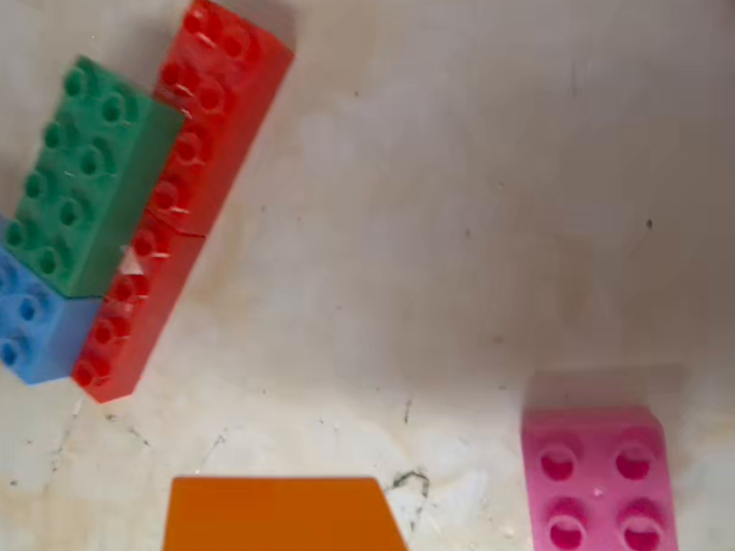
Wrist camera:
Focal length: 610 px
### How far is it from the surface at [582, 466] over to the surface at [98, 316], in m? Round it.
0.15

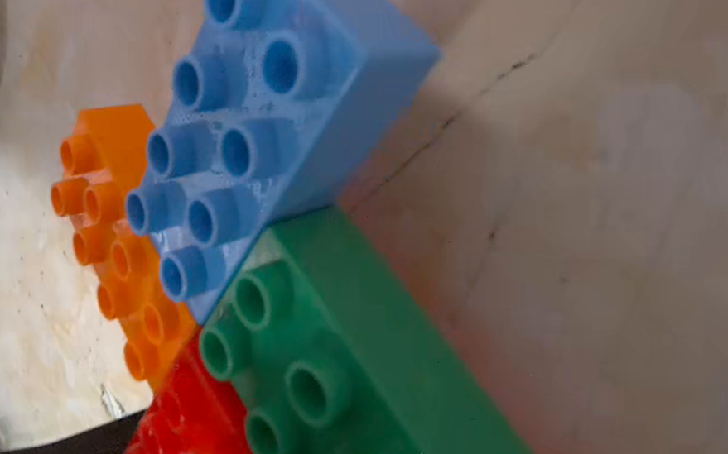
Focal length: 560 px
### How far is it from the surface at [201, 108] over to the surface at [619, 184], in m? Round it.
0.06

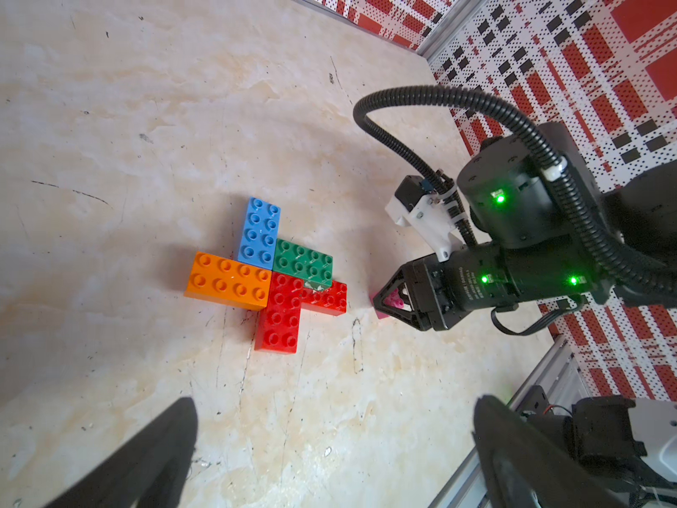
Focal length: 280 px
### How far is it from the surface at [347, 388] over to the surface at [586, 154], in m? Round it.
0.65

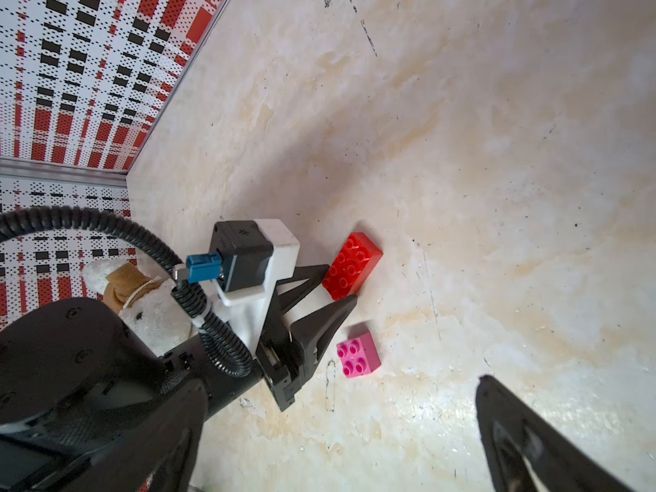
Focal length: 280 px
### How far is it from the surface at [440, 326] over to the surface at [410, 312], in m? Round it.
0.03

